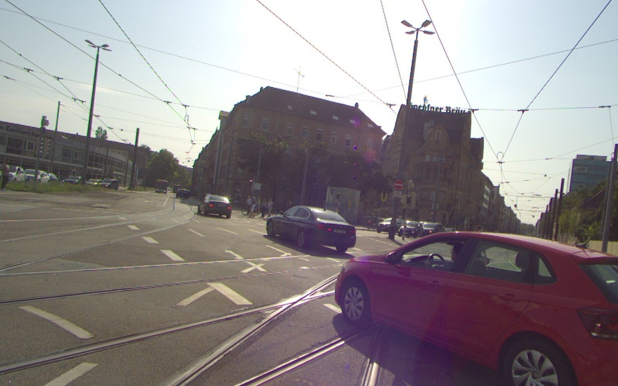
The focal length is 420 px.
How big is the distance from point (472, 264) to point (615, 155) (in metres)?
24.9

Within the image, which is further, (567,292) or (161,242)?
(161,242)

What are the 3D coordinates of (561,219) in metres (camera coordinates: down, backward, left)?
(3.15, -49.79, -31.56)

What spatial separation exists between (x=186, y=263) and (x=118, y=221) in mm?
9128

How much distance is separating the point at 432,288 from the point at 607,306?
1.68 metres

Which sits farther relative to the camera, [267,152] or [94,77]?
[267,152]

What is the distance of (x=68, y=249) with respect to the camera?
29.4 feet

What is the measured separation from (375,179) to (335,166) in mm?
7482

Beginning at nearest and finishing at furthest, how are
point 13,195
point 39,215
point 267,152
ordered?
point 39,215 → point 13,195 → point 267,152

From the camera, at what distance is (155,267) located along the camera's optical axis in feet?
26.6

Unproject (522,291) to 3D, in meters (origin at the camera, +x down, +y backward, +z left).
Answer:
(0.86, -3.63, -1.94)

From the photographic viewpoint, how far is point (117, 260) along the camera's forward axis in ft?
27.2

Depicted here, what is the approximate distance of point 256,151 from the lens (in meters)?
58.8

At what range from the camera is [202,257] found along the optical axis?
1000 centimetres

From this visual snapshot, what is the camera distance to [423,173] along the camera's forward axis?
77390mm

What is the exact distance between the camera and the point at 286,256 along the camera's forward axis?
1236 centimetres

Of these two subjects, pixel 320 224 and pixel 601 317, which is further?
pixel 320 224

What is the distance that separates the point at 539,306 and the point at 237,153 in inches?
2621

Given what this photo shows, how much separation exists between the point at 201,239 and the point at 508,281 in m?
11.1

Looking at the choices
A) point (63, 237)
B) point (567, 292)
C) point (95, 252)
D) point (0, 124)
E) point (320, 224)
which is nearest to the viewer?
point (567, 292)

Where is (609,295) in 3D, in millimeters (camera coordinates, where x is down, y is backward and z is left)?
(786, -3115, -2396)

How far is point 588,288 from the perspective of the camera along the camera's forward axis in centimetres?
324

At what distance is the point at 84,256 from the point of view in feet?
27.6
